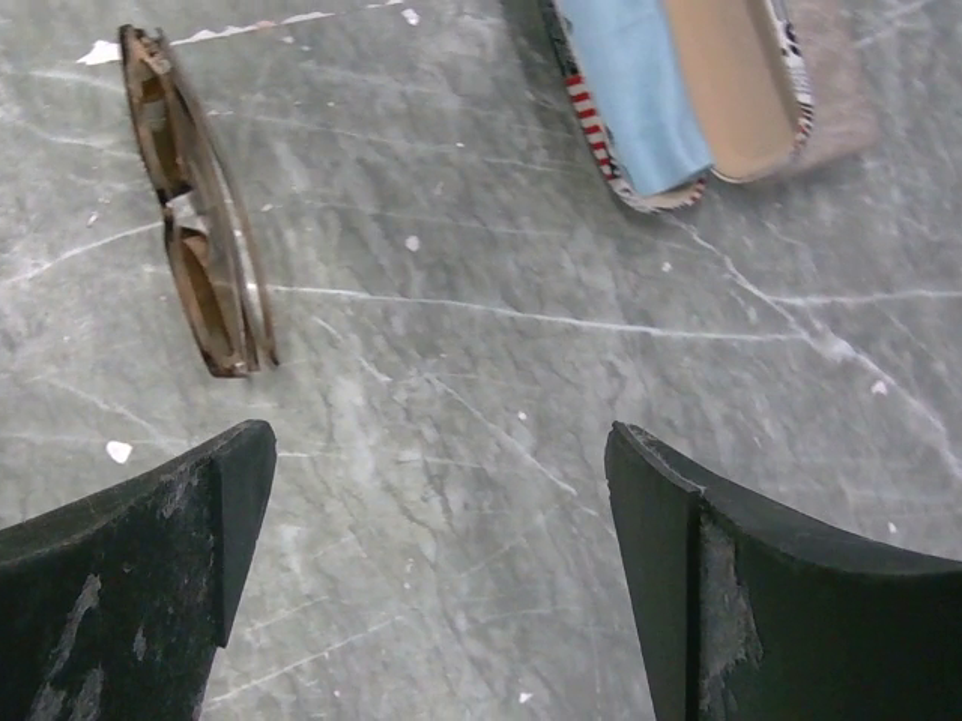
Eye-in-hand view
Q: Should the TCP slide left or right to align with the light blue cloth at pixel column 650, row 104?
A: Right
Q: Is the gripper going to be short of the light blue cloth even after moving 500 millimeters in the direction it points?
A: No
